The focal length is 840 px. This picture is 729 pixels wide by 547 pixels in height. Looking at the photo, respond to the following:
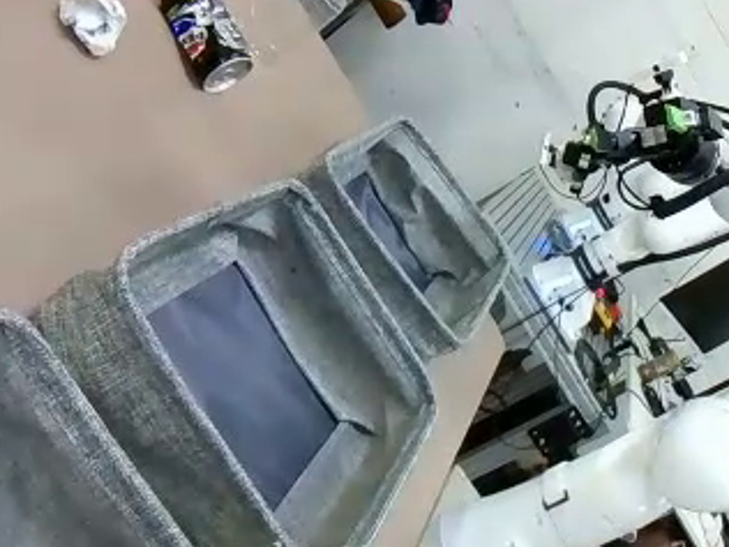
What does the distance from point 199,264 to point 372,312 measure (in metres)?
0.146

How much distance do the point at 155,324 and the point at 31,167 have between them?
134mm

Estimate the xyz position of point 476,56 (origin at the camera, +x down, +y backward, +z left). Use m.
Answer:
(-0.957, -3.575, -0.471)

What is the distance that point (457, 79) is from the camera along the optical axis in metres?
3.630

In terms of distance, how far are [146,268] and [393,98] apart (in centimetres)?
330.5

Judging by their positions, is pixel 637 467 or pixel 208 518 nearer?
pixel 208 518

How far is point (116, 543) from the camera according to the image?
1.184 feet

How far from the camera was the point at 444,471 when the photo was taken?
793 mm

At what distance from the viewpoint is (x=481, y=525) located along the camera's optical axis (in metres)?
0.979

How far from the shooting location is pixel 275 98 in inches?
35.42

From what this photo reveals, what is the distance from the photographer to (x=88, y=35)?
0.623 metres

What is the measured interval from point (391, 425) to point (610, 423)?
1.576m

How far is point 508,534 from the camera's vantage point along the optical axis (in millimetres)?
949

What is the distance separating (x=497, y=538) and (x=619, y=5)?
2918mm

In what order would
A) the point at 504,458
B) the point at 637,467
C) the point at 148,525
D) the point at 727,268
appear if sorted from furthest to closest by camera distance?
1. the point at 727,268
2. the point at 504,458
3. the point at 637,467
4. the point at 148,525

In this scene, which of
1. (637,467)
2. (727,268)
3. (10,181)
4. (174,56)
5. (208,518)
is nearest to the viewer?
(208,518)

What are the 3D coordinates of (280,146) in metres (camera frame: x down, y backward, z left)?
(-0.130, -0.850, 0.088)

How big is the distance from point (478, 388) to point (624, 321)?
1.673 meters

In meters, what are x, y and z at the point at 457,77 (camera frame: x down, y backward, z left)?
(-0.872, -3.627, -0.396)

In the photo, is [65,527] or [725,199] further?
[725,199]

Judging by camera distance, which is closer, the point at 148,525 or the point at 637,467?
the point at 148,525

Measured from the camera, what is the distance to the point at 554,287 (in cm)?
201.3

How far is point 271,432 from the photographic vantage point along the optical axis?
597mm
